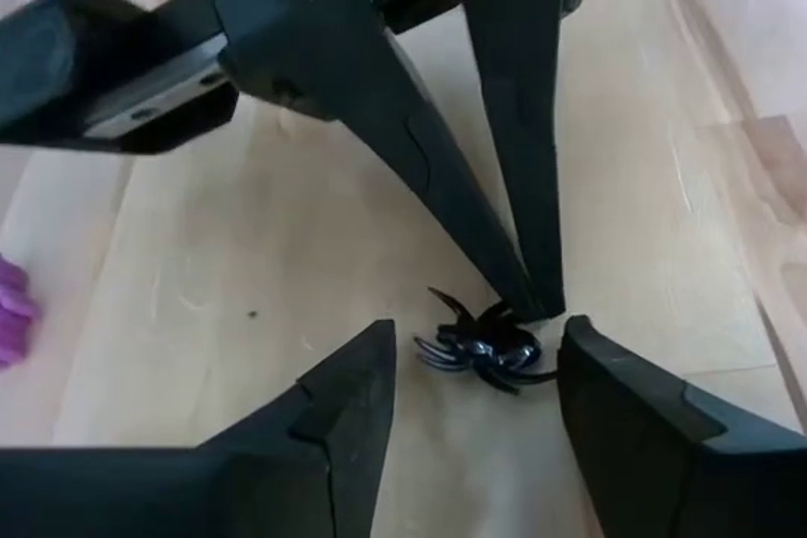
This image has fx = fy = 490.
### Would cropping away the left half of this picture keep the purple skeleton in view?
no

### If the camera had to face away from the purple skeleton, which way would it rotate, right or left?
right

